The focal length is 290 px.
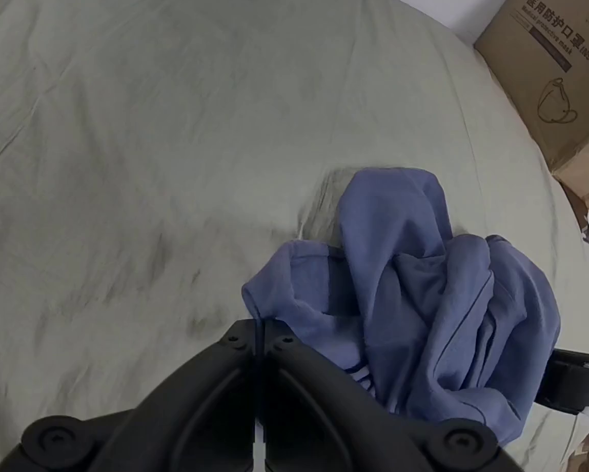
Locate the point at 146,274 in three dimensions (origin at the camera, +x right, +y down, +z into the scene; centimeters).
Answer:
(-9.1, 2.6, 16.5)

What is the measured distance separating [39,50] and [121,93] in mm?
144

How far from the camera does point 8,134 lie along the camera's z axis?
0.150 meters

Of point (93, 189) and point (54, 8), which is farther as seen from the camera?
point (54, 8)

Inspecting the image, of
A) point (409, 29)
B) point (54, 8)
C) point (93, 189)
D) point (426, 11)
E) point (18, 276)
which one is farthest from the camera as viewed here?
point (426, 11)

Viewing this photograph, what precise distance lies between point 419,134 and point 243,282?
288mm

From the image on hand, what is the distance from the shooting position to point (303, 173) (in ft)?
0.784

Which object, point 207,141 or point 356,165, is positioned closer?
point 207,141

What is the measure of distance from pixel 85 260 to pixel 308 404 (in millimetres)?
160

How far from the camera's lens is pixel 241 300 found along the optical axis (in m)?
0.181

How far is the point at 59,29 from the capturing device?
0.205 meters

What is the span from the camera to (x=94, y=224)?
162 millimetres

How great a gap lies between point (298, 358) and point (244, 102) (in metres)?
0.236

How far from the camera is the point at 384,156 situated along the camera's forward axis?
0.286 metres

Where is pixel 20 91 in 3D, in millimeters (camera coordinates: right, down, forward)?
(-255, -128, 165)

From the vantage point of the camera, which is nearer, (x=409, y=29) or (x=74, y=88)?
(x=74, y=88)

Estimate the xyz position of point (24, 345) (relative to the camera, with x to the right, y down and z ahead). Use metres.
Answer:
(-0.158, 0.074, 0.117)

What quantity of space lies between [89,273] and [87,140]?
0.352 feet

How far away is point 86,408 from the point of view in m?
0.121

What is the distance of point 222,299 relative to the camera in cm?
17.7

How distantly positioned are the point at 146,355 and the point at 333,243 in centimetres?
15.2

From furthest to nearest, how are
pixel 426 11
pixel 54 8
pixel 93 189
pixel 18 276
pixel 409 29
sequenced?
pixel 426 11
pixel 409 29
pixel 54 8
pixel 93 189
pixel 18 276

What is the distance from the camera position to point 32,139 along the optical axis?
159mm
